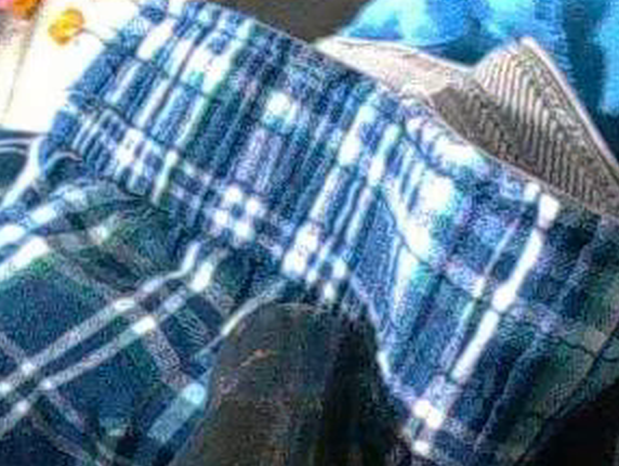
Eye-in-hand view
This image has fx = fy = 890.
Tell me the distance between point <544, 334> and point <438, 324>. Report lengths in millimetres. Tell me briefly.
Roughly 10 millimeters in a straight line.

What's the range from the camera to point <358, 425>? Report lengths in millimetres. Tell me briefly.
It's roughly 83 millimeters from the lens.

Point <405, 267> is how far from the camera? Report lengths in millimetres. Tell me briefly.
Around 82 millimeters.

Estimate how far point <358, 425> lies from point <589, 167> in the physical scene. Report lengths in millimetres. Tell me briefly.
Around 36 millimeters, point to point.

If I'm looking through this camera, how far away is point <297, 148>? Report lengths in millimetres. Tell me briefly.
Estimated at 116 millimeters.

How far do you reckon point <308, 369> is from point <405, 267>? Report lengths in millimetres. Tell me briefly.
Roughly 13 millimeters.

